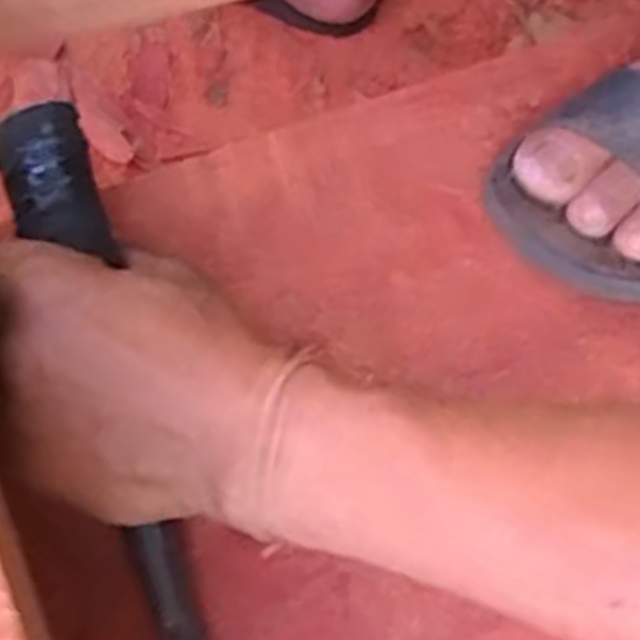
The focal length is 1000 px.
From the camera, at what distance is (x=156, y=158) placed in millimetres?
726

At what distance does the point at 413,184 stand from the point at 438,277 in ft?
0.151

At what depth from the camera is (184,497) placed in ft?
1.046

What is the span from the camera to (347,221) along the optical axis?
0.436 metres

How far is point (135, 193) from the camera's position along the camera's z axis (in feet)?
1.397

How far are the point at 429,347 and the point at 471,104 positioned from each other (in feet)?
0.413

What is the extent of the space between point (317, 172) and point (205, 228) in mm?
58

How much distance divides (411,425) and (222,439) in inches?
2.41

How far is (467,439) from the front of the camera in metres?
0.277

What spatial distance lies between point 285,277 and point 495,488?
173mm

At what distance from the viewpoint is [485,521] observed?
0.270m

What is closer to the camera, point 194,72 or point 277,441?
point 277,441

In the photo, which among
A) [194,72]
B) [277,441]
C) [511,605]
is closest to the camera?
[511,605]

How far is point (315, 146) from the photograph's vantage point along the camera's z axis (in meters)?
0.450

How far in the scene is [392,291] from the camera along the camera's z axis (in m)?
0.426

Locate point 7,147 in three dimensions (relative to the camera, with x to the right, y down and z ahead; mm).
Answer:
(-119, -66, 370)

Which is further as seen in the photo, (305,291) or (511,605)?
(305,291)

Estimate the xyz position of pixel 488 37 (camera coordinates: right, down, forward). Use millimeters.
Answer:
(135, -226, 803)

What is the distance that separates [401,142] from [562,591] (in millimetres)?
245

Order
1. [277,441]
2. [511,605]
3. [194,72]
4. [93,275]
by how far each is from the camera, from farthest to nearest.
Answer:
[194,72] → [93,275] → [277,441] → [511,605]

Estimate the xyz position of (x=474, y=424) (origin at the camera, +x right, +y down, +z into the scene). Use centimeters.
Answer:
(4.2, 2.8, 27.9)

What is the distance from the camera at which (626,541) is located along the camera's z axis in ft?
0.840

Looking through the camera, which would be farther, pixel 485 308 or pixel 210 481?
pixel 485 308
